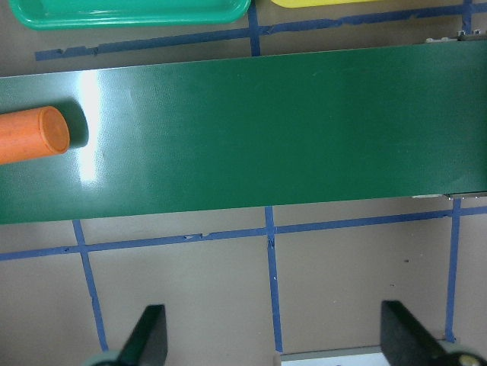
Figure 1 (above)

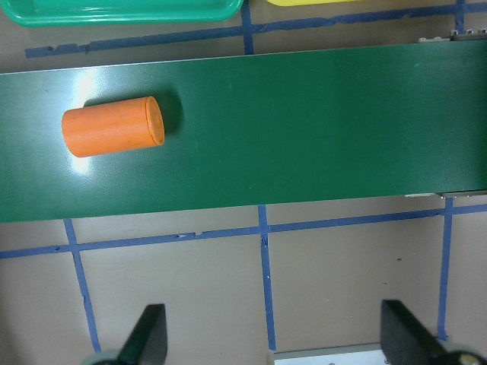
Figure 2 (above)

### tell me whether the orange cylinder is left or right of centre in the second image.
left

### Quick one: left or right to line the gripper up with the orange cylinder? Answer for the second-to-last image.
left

